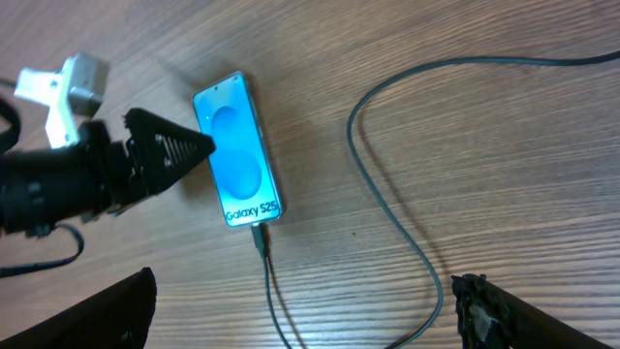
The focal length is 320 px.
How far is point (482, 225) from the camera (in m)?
0.242
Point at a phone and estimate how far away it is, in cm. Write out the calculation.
Pixel: (244, 179)
Opposite edges: (218, 83), (256, 222)
Size in pixels = sqrt((256 - 218)^2 + (222 - 83)^2) = 144 px
True size: about 14.3 cm
Depth = focal length * true size / size in pixels = 320 * 14.3 / 144 = 31.8 cm
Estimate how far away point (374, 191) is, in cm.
27.2
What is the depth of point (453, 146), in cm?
24.3
